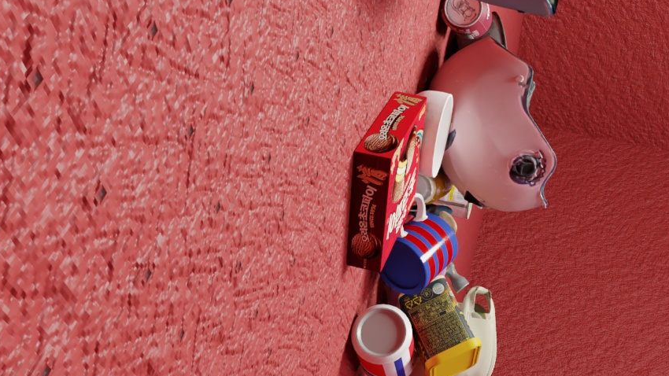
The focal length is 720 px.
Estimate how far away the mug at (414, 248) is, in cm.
88.3
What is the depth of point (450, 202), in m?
1.223
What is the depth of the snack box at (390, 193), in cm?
76.5
